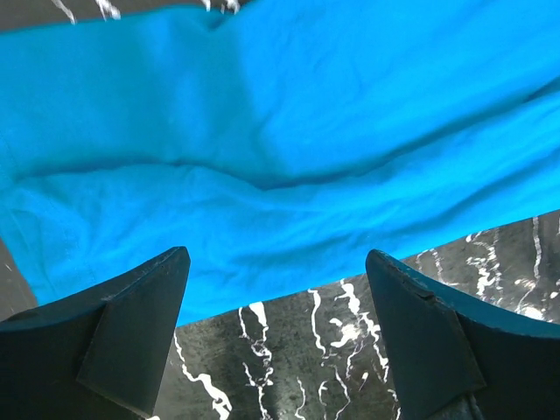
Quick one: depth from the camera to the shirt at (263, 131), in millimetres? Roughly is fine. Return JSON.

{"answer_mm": 201}

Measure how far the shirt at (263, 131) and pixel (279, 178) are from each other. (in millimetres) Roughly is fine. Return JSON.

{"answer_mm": 31}

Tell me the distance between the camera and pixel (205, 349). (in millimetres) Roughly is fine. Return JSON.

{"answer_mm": 248}

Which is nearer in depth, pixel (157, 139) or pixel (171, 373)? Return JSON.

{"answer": "pixel (157, 139)"}

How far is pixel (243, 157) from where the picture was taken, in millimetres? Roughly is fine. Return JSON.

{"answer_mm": 203}

